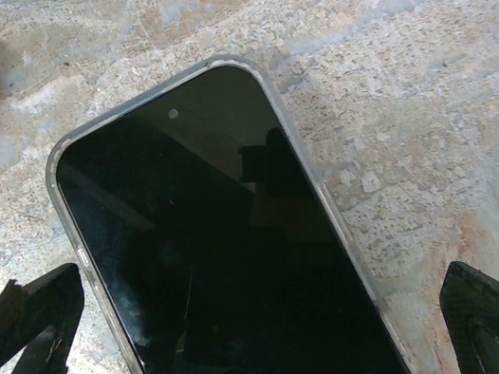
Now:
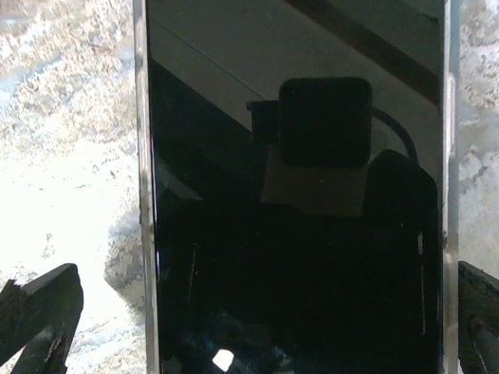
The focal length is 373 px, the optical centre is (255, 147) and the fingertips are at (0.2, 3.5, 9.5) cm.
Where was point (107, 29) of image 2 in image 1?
[41, 203]
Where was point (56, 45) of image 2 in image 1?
out of view
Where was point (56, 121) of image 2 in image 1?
out of view
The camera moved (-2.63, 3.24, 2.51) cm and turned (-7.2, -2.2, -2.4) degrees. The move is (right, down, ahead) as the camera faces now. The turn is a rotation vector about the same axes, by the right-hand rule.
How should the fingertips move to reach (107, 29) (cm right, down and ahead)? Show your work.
In image 1: (41, 203)
Lens distortion: small
Without the rotation = (41, 203) rotated by (7.2, 2.2, 2.4) degrees = (60, 147)
Disparity in y = 147 − 29 = 118 px
Pixels from centre = 147 − 147 = 0 px
Depth = (focal length × move down − pixels from centre × move ahead) / disparity = (373 × 3.24 − 0 × 2.51) / 118 = (1208.52 − 0) / 118 = 1208.52 / 118 = 10.2 cm
Right of the camera = (x − centre x) × depth / focal length = (107 − 255) × 10.2 / 373 = -4.0 cm
Down from the camera = (y − centre y) × depth / focal length = (29 − 147) × 10.2 / 373 = -3.2 cm
From the fingertips = (right, down, depth) − fingertips = (-4.0, -3.2, 10.2) − (0.2, 3.5, 9.5) = (-4.2, -6.7, 0.7) cm
Would closing now pinch that exact spot? no
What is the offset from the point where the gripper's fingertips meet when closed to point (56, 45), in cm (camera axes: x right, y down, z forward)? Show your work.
In image 1: out of view, so can't triangulate
Depth ≈ 10.3 cm
Right of the camera = (x − centre x) × depth / focal length = (56 − 255) × 10.3 / 373 = -5.5 cm
Down from the camera = (y − centre y) × depth / focal length = (45 − 147) × 10.3 / 373 = -2.8 cm
From the fingertips = (right, down, depth) − fingertips = (-5.5, -2.8, 10.3) − (0.2, 3.5, 9.5) = (-5.7, -6.3, 0.8) cm
Would closing now pinch that exact spot? no
